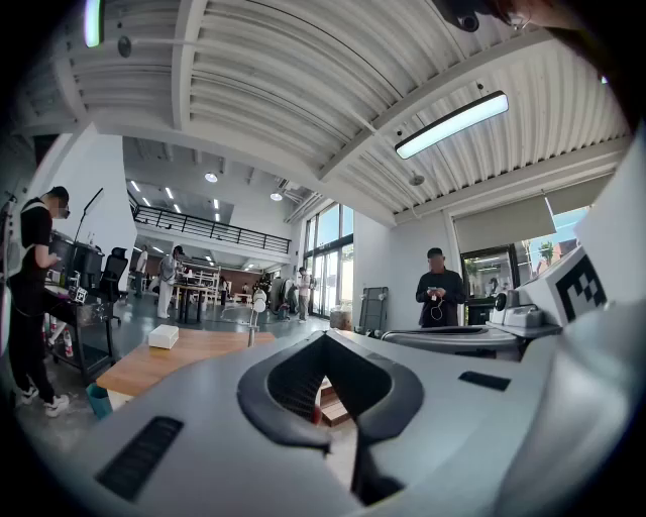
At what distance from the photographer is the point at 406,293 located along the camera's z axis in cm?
272.1

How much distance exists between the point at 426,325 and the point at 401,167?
6.929 feet

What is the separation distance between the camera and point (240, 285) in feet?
24.447

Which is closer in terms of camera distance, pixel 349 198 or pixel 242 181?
pixel 349 198

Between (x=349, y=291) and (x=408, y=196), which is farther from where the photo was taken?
(x=349, y=291)

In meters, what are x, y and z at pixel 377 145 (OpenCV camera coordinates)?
(0.677, -1.394, 1.595)

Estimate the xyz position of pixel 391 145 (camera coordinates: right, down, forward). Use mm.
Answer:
(771, -1261, 1411)

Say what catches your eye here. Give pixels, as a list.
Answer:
- lamp (253, 315)

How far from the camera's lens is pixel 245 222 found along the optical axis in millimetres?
7002

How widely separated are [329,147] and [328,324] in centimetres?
420.8

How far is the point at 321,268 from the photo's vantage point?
5.794 m

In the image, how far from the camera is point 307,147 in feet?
5.612

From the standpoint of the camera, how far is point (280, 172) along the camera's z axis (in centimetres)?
183.0

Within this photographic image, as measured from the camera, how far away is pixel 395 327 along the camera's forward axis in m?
2.714

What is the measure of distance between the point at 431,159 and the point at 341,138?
49.26 inches

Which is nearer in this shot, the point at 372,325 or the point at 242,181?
the point at 372,325

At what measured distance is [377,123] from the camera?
4.060 ft

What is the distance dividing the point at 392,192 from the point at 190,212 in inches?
379.02
